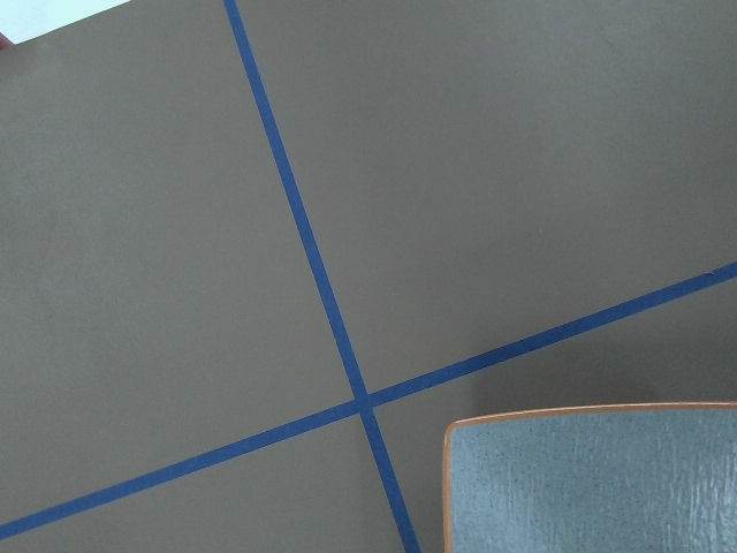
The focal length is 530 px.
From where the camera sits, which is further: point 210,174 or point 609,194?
point 210,174

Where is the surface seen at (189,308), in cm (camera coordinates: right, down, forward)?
(-14.1, 2.3, 42.0)

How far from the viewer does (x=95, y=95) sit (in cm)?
46.6

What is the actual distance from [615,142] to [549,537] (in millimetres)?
292

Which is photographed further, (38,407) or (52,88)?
(52,88)

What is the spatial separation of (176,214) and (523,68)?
0.31m

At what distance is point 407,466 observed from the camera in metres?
0.38

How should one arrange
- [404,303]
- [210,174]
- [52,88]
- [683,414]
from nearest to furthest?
1. [683,414]
2. [404,303]
3. [210,174]
4. [52,88]

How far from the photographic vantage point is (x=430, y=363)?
396 mm

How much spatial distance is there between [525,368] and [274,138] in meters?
0.27

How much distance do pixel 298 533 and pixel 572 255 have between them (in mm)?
286

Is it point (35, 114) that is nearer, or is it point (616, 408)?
point (616, 408)

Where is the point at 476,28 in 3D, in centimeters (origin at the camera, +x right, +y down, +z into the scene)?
(9.0, -21.0, 44.7)

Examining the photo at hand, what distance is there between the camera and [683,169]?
16.07 inches

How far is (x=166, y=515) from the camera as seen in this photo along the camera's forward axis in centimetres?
39.0

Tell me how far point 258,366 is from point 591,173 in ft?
0.97

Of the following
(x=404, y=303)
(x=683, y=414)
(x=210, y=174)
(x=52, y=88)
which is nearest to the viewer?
(x=683, y=414)

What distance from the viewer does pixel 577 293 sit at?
39.7 cm

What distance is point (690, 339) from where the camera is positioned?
38.4cm

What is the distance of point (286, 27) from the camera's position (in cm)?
46.3

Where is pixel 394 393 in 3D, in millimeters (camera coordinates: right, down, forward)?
(19, 84, 394)

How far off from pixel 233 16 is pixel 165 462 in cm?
37.6

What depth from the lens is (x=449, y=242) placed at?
16.25 inches
